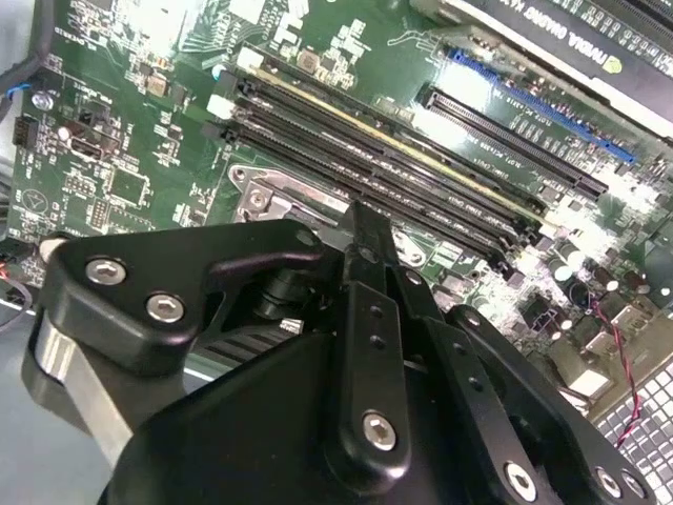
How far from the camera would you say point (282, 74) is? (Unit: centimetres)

Estimated at 17 centimetres.

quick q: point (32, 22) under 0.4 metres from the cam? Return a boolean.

True

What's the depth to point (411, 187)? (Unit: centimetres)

Around 19 centimetres.

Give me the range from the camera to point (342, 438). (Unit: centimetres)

Point (342, 438) sits about 6 centimetres away.

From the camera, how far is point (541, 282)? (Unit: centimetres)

22 centimetres.

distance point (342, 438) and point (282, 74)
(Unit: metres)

Close to 0.15 metres.

